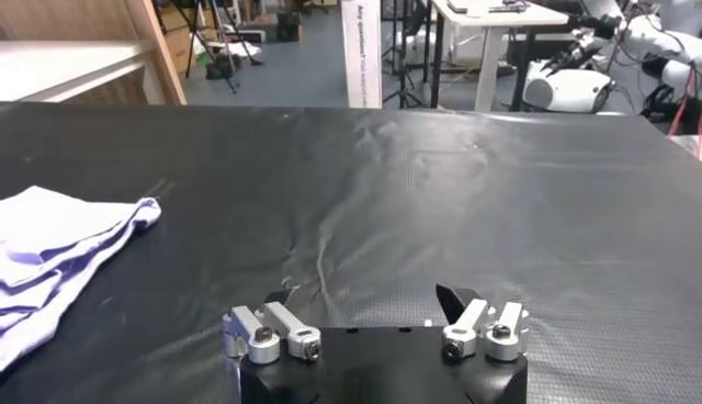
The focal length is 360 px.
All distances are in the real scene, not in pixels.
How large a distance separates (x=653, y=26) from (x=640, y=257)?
1.289 metres

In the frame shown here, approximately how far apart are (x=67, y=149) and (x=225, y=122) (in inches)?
8.59

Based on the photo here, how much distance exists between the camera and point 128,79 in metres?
1.197

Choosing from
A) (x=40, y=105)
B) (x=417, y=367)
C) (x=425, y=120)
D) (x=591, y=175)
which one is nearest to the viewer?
(x=417, y=367)

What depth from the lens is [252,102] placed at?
298.8 cm

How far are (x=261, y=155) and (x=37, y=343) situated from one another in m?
0.290

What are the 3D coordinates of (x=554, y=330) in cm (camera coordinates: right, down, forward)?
(13.7, 8.4, 24.4)

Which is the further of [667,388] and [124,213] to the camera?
[124,213]

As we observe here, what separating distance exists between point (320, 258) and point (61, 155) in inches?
16.98

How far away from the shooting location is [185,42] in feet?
12.172

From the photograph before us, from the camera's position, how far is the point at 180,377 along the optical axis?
0.750 ft

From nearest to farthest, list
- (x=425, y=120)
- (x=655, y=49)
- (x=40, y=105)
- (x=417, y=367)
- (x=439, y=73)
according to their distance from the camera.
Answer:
(x=417, y=367) < (x=425, y=120) < (x=40, y=105) < (x=655, y=49) < (x=439, y=73)

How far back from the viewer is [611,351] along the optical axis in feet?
0.754

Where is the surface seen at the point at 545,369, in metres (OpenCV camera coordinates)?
(0.120, 0.100, 0.222)

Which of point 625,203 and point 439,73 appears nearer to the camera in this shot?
point 625,203

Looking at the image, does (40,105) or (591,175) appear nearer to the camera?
(591,175)

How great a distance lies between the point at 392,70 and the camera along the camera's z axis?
11.265 ft

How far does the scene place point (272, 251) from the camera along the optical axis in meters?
0.320

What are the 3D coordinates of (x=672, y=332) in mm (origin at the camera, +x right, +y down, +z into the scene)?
(214, 83, 239)

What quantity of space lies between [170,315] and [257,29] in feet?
17.002

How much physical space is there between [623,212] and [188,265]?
0.405 m

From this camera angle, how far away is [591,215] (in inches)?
13.37

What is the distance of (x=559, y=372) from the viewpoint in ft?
0.723
